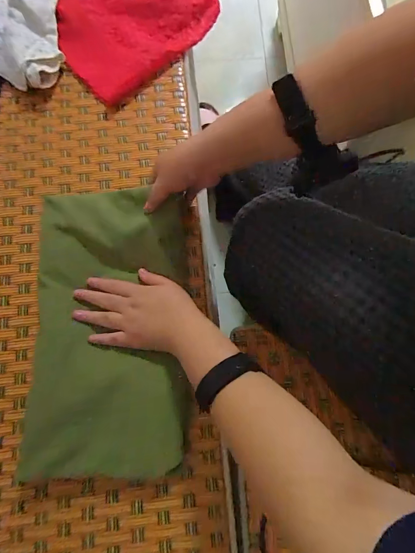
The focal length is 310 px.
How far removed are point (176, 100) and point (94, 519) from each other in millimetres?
614

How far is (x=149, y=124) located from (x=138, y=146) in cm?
4.3

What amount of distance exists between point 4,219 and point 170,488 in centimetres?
44.6

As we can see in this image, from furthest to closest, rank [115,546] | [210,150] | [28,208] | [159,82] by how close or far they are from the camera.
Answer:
1. [159,82]
2. [28,208]
3. [115,546]
4. [210,150]

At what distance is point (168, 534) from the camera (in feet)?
1.227

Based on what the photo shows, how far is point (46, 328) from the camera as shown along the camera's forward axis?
0.397 metres

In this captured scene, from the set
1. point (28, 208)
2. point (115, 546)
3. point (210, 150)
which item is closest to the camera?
point (210, 150)

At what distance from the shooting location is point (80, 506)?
0.384 metres

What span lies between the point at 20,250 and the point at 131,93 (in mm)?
311

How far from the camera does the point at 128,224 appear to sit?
41.3 centimetres

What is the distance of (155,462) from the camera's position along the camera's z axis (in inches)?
14.72

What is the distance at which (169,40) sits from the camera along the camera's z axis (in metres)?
0.517

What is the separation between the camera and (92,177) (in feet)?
1.556

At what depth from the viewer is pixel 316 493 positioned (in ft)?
0.844

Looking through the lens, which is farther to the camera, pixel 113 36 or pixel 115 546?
pixel 113 36

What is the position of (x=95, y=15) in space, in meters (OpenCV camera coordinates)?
(-0.190, -0.444, 0.522)

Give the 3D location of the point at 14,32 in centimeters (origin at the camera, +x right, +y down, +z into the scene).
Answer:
(-30.8, -39.0, 49.0)

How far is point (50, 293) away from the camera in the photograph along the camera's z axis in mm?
409

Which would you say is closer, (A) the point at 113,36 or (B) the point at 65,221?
(B) the point at 65,221

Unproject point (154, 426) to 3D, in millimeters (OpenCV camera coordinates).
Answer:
(-65, 185, 379)

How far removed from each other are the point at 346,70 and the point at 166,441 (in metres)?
0.446

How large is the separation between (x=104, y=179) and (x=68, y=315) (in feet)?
0.704

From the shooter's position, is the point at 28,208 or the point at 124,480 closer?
the point at 124,480
